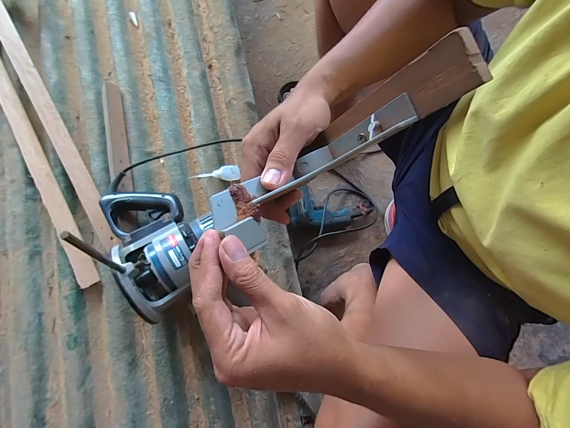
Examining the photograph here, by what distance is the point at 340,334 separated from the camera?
0.672 feet

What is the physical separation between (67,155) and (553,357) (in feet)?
4.071

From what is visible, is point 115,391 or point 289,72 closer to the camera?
point 115,391

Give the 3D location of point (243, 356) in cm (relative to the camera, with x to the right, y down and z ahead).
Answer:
(-2.7, 9.2, 18.1)

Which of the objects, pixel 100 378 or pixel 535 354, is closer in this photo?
pixel 100 378

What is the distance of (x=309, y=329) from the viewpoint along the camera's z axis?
19.3 centimetres

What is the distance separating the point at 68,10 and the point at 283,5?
23.73 inches

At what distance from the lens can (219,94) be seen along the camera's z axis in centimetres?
68.8

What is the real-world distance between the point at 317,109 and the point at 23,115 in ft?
2.420

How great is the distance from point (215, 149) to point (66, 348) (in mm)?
498

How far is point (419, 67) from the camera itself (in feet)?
0.595

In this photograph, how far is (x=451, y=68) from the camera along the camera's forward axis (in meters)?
0.168

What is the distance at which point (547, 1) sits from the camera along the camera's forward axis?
21.3cm

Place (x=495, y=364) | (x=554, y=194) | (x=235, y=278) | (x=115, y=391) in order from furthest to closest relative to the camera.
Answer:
(x=115, y=391), (x=495, y=364), (x=554, y=194), (x=235, y=278)

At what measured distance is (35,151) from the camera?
24.40 inches

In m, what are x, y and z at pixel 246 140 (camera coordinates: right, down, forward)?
(-0.037, -0.071, 0.269)

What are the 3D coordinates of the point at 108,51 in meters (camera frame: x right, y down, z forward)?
(-0.445, -0.410, 0.702)

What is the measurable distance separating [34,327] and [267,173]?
63.6 centimetres

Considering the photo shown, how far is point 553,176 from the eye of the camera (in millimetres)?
216

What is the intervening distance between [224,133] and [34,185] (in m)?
0.434

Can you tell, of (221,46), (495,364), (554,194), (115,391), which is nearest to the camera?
(554,194)

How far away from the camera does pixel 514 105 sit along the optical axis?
0.793 feet
